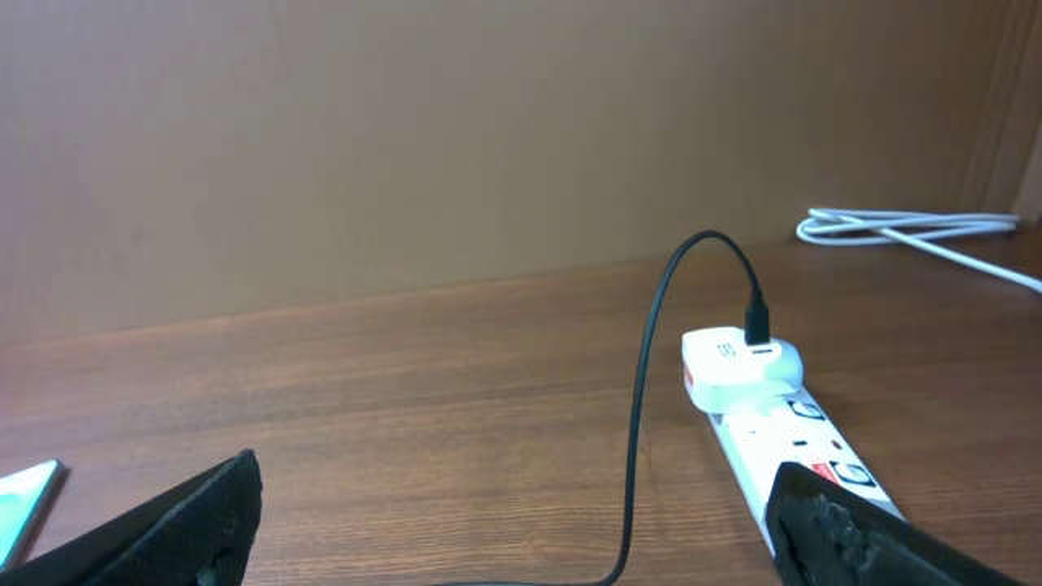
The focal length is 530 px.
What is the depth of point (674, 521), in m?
0.298
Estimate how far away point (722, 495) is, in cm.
31.0
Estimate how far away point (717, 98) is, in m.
0.547
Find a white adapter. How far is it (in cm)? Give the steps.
Location: (743, 380)
Edge pixels: (728, 459), (822, 410)
Span in pixels = sqrt((822 - 728)^2 + (459 - 410)^2) = 106 px
True span ≈ 6.8 cm
Depth = focal length * true span / span in pixels = 530 * 6.8 / 106 = 34.0 cm
